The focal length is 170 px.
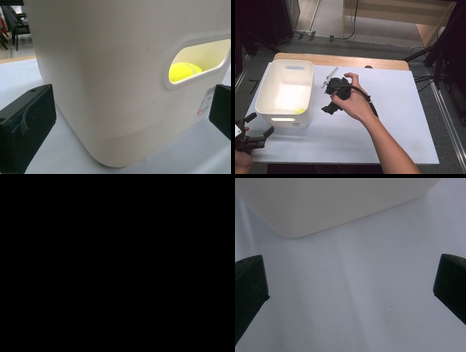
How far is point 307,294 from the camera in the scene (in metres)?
0.227

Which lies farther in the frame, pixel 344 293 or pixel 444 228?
pixel 444 228

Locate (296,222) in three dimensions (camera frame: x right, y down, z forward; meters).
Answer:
(-0.059, -0.046, 0.180)

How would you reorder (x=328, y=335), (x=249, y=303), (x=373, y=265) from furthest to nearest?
(x=373, y=265) > (x=328, y=335) > (x=249, y=303)

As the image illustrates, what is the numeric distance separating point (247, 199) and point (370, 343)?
0.211 meters

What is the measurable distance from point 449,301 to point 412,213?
0.205 meters

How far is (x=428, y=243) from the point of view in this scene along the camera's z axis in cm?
25.6

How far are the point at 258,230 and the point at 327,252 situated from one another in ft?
0.349

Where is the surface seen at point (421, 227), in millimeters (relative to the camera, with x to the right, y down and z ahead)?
(105, -56, 259)

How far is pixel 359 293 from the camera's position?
23.4 centimetres

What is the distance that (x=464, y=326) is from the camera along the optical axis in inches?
9.48

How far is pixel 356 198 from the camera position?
0.179 meters

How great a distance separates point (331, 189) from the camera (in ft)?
0.473

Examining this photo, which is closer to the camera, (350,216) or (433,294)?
(350,216)

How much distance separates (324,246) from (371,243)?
6.9 cm

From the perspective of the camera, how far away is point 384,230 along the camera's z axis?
25.3cm

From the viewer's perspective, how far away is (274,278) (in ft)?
0.741

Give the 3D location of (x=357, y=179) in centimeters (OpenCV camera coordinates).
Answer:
(0.6, -7.3, 14.6)

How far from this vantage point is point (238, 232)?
232 mm

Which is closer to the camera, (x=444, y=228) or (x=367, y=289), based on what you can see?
(x=367, y=289)

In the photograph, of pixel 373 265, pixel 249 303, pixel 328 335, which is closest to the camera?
pixel 249 303

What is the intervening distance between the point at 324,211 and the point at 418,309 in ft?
0.588

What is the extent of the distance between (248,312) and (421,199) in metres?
0.277
